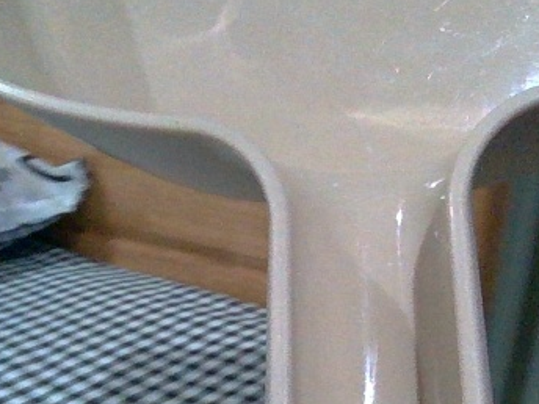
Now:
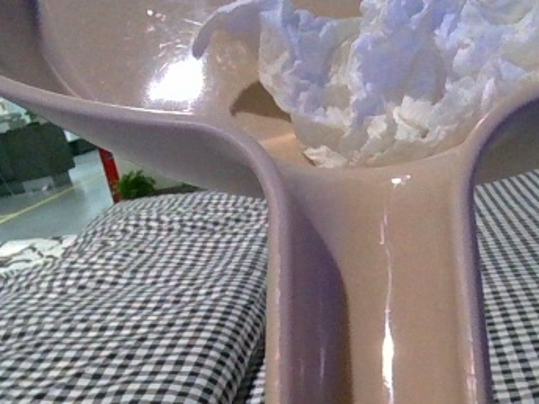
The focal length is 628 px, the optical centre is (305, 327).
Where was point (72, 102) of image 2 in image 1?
moved
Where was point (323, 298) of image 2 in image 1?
moved
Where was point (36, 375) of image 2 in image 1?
out of view
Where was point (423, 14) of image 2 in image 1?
out of view
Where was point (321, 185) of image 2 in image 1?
moved
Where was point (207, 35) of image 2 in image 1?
out of view
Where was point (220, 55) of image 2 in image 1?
out of view
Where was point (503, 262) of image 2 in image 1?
hidden
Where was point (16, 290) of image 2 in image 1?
out of view
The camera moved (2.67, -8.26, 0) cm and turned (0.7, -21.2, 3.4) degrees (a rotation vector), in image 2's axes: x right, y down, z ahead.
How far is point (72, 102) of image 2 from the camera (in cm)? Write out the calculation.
Match in image 1: it moved, so can't triangulate
Depth ≈ 10.4 cm
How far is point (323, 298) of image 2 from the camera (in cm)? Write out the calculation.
Match in image 1: it moved, so can't triangulate
Depth ≈ 9.4 cm
